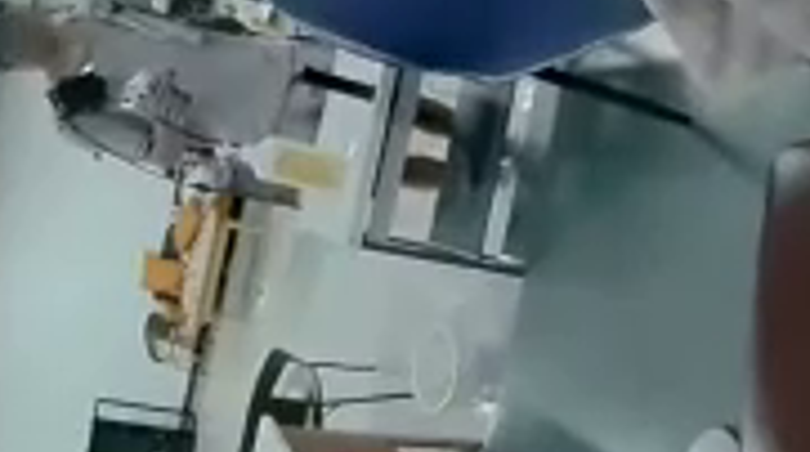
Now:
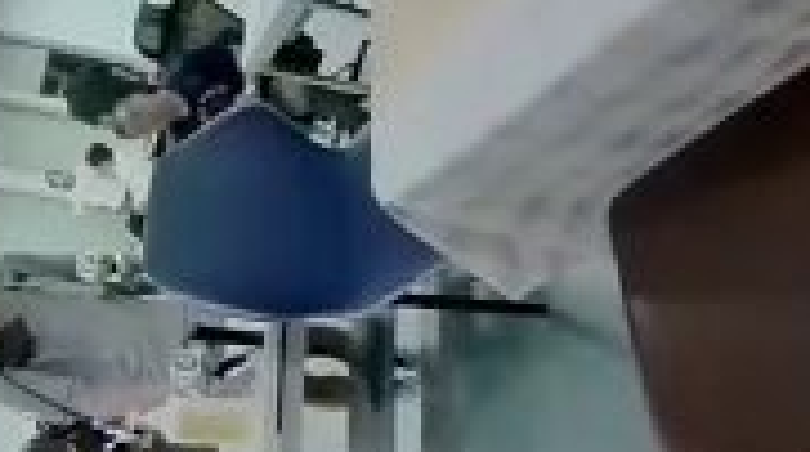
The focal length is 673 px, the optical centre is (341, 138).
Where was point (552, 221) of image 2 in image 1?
[791, 7]
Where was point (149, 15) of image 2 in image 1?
out of view
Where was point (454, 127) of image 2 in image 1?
out of view
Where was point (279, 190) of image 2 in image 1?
out of view
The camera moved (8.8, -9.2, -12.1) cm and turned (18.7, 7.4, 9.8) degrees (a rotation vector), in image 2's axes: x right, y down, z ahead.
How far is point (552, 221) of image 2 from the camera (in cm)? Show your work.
Match in image 1: (791, 7)
Lens distortion: too large to triangulate
Depth ≈ 72.8 cm
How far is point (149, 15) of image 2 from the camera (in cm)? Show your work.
Match in image 1: out of view, so can't triangulate
Depth ≈ 295.1 cm
